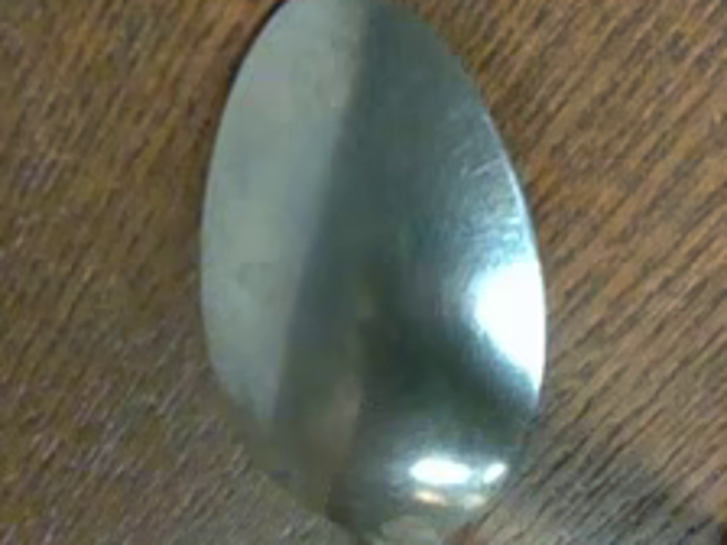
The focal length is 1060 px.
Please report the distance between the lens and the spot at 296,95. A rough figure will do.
82 mm.
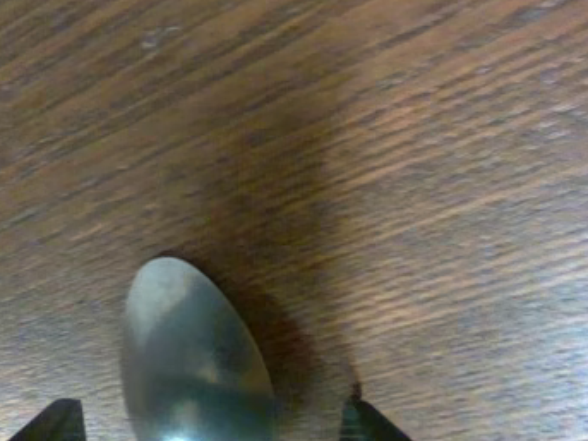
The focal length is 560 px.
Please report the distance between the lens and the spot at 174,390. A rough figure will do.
94 mm.
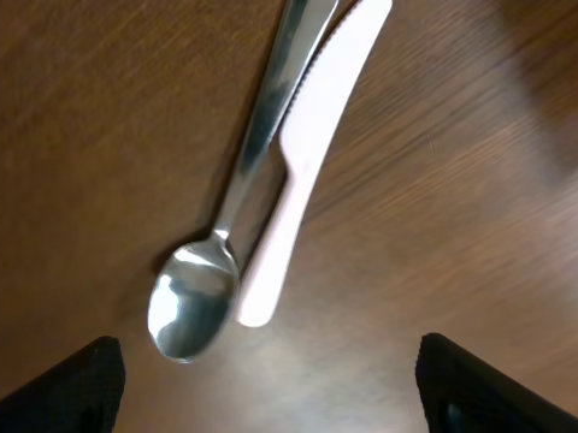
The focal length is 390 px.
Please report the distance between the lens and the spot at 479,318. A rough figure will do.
239 mm.
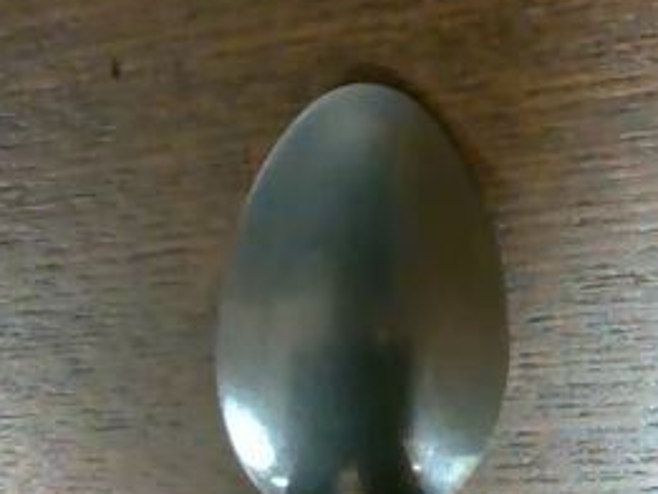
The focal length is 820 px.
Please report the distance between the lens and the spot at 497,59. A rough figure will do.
71 mm.
